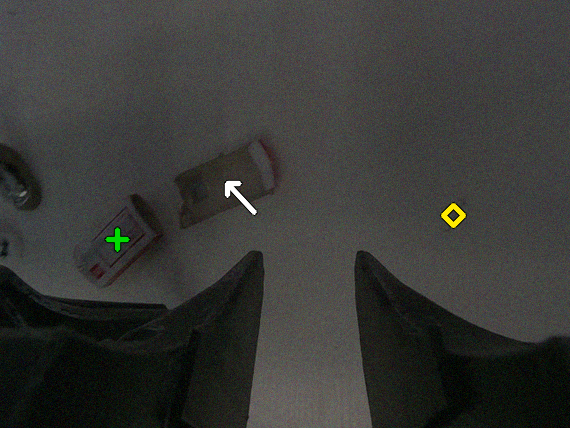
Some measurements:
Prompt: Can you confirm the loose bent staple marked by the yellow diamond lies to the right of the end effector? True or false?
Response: True.

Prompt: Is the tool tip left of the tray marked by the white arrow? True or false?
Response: False.

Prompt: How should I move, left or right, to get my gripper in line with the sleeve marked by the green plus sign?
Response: Left.

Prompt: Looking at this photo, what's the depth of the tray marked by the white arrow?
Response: 26.2cm.

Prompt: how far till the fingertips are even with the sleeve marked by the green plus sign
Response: 8.0cm.

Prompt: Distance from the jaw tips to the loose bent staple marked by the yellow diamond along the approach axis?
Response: 5.3cm.

